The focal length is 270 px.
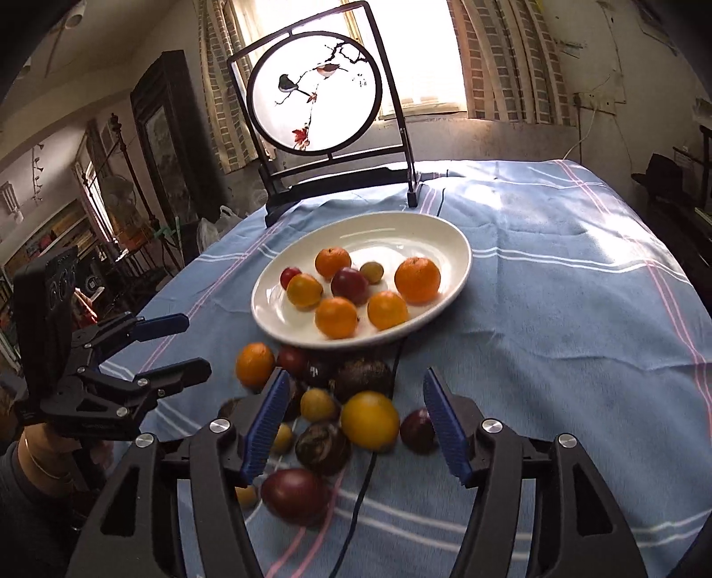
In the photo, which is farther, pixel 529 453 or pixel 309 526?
pixel 309 526

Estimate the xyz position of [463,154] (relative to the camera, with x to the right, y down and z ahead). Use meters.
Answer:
(0.463, -0.653, 1.011)

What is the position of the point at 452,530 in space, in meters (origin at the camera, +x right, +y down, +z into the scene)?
(0.056, 0.134, 0.113)

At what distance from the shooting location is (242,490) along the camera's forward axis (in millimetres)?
145

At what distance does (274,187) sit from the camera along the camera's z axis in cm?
62.4

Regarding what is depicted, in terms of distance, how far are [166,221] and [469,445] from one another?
7.578 ft

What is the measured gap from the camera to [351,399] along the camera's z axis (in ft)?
0.582

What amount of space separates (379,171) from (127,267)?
12.209 ft

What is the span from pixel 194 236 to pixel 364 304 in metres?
1.742

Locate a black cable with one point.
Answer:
(370, 471)

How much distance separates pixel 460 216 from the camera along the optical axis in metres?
0.412

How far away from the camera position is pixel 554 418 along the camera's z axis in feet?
0.450

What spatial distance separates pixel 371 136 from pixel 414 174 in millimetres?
780

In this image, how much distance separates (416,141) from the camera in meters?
1.052

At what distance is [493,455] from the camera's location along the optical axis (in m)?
0.062

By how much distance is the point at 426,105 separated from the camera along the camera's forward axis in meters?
0.926

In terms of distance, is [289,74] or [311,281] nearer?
[311,281]

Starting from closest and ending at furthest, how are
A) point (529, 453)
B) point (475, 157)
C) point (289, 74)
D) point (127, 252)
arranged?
point (529, 453), point (289, 74), point (475, 157), point (127, 252)
